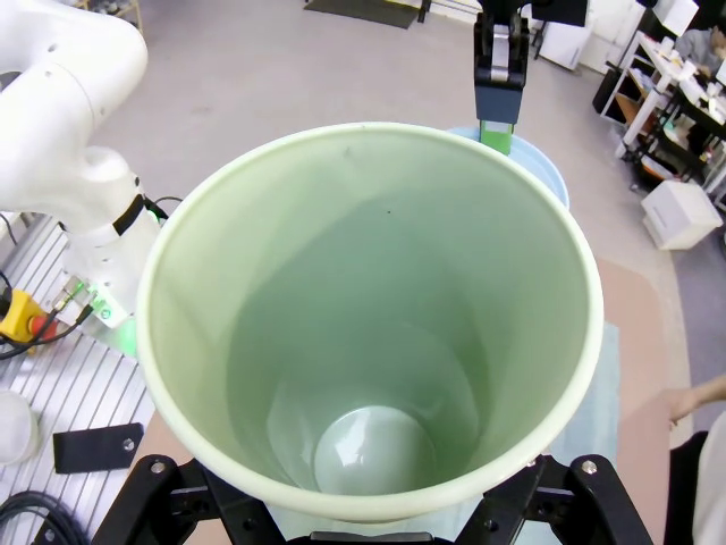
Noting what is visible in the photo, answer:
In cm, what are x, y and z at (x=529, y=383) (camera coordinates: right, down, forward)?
(4.3, 2.7, 10.2)

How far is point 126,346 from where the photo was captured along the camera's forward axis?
522 millimetres

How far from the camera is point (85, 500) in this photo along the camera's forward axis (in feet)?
1.326

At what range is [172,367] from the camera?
0.273 feet

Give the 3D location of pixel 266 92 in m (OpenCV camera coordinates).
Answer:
(-0.573, -1.057, 2.090)

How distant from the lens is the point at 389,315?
0.503ft

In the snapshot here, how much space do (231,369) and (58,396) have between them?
1.845 ft

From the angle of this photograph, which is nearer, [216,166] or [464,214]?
[464,214]

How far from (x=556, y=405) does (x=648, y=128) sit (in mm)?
2771

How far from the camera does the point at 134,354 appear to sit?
0.519 metres

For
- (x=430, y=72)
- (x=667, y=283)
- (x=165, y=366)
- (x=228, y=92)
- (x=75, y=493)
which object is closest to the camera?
(x=165, y=366)

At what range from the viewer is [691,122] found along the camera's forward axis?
5.974 feet

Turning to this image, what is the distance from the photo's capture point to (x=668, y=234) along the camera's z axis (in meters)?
1.745

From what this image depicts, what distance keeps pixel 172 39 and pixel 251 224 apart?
10.582 ft

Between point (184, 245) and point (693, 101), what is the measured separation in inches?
98.80

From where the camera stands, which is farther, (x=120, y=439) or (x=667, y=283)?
(x=667, y=283)

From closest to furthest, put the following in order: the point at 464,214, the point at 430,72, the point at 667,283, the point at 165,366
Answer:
the point at 165,366 < the point at 464,214 < the point at 667,283 < the point at 430,72

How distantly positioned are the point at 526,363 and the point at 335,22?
3.306m

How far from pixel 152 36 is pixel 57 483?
3187 millimetres

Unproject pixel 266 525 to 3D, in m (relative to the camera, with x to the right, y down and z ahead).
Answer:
(-0.023, 0.053, 0.078)

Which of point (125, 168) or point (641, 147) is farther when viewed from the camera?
point (641, 147)

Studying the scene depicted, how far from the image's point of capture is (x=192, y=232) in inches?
3.91

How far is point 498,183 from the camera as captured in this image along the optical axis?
0.105 metres
